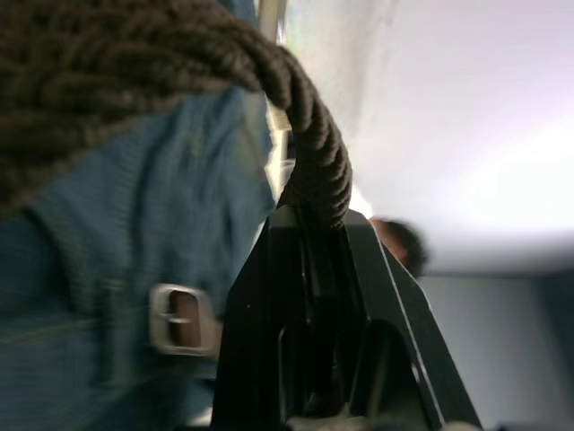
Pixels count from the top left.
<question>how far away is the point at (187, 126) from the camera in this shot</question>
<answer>24.9 centimeters.</answer>
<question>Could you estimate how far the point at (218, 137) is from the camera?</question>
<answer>30.0 centimeters.</answer>
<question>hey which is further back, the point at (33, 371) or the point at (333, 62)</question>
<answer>The point at (333, 62).</answer>
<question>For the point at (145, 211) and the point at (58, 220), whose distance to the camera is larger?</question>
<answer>The point at (145, 211).</answer>
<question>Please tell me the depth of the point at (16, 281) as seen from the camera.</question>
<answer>12.1 centimeters.</answer>
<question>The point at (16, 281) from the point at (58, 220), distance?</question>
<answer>2.9 centimeters.</answer>
